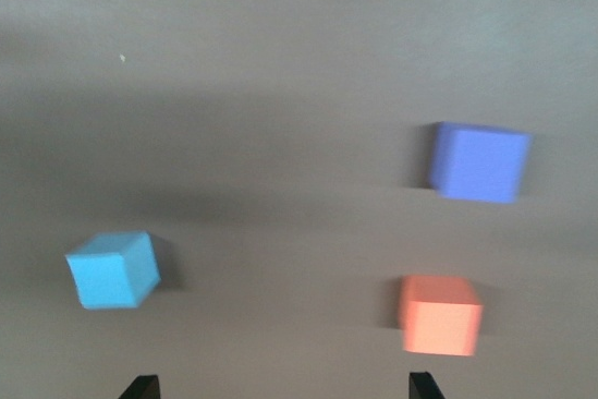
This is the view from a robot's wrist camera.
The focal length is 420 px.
Q1. Shifting my gaze from the orange block at <439, 306> to the blue block at <112, 266> in this shot, do my eyes move right or left? Return JSON.
A1. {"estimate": "left"}

Q2. If the arm adds an item to the right end of the row formed by the blue block at <112, 266> and the orange block at <439, 306>, which one does it go next to, the blue block at <112, 266> or the orange block at <439, 306>? Return JSON.
A2. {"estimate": "the orange block"}

